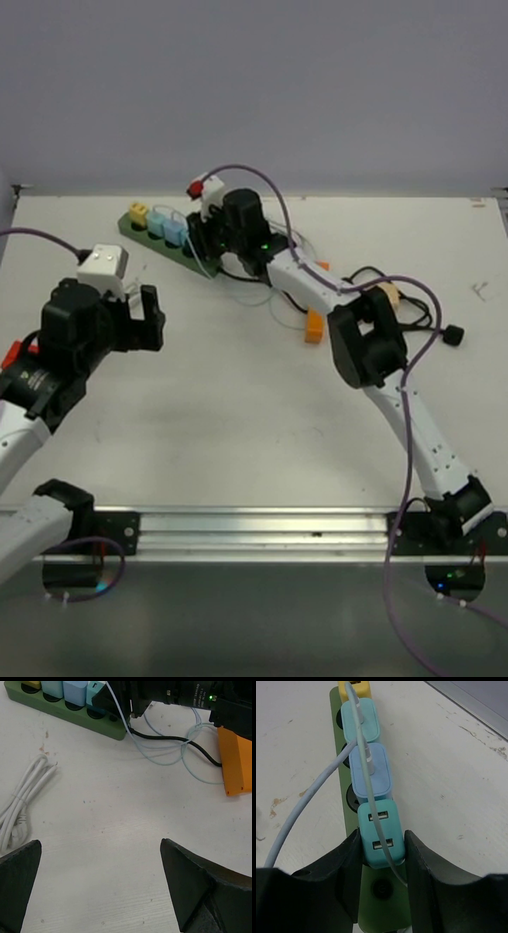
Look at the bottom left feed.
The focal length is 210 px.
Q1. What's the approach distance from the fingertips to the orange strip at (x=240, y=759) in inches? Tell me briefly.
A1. 9.0in along the approach axis.

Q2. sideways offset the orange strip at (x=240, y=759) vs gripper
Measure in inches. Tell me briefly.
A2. Approximately 9.5in right.

